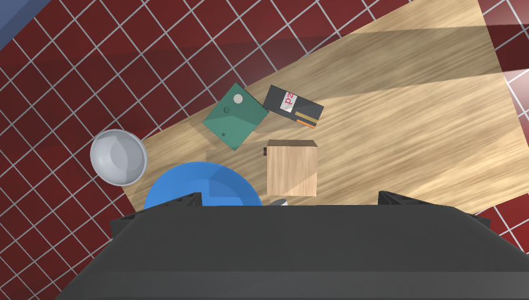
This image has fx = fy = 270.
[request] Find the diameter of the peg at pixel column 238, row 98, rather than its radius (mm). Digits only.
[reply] 14
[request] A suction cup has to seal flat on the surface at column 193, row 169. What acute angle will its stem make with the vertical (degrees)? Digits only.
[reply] 27
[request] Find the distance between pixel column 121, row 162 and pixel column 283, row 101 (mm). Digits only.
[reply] 313
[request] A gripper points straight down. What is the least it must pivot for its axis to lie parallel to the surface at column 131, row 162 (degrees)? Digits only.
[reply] 90
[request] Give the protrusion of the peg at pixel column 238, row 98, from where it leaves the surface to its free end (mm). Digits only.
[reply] 10
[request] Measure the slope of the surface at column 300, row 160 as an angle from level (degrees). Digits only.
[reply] 0
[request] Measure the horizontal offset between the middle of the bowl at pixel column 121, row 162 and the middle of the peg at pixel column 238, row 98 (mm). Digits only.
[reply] 230
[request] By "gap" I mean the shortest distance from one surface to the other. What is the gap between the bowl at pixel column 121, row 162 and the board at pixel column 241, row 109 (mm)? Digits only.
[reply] 108
